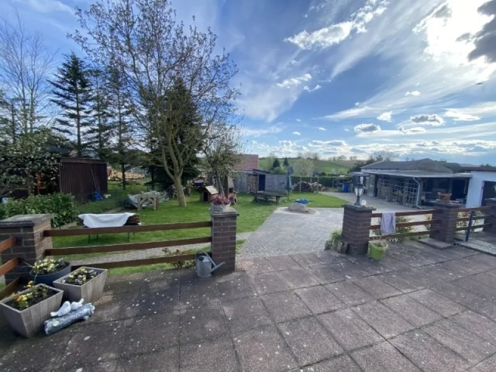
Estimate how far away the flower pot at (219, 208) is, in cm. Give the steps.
Endpoints: (209, 209), (230, 205)
Real size ≈ 32.0 cm
Apparent size = √((230 − 209)² + (209 − 205)²) = 21 px
Focal length ≈ 210 px
Distance from the camera = focal length × real size ÷ apparent size = 210 × 32.0 ÷ 21 = 320.0 cm
